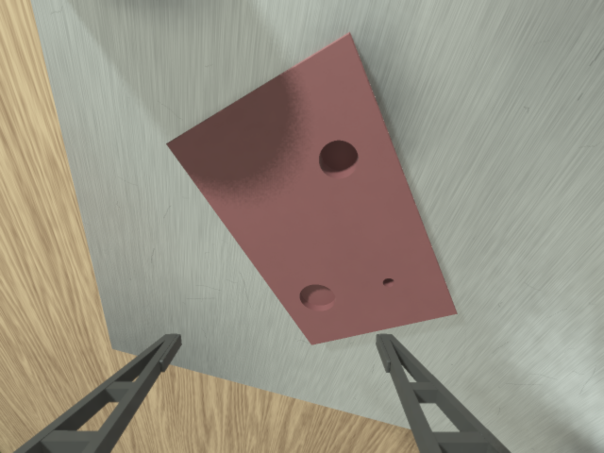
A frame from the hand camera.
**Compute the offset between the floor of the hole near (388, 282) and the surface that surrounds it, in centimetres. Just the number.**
0.5

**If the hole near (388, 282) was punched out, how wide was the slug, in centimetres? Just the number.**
0.6

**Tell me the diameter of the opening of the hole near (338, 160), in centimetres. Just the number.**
1.8

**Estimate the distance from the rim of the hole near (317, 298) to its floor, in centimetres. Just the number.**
0.5

